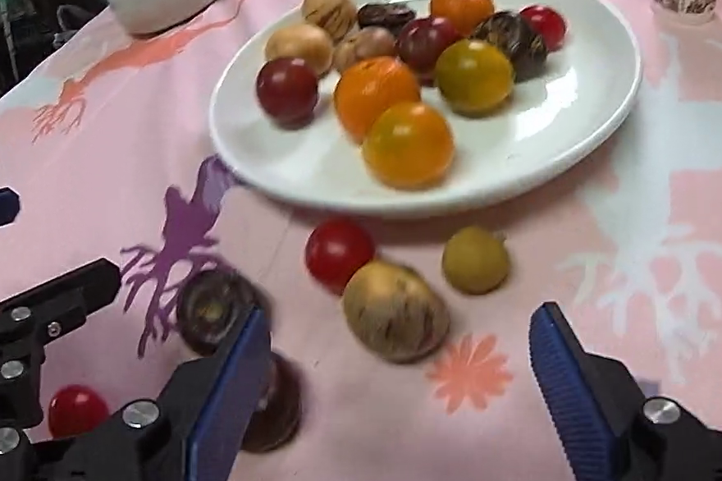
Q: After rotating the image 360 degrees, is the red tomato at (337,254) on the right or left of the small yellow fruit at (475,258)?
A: left
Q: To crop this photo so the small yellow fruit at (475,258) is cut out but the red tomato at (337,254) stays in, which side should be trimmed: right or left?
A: right
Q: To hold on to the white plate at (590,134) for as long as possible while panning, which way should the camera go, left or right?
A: right
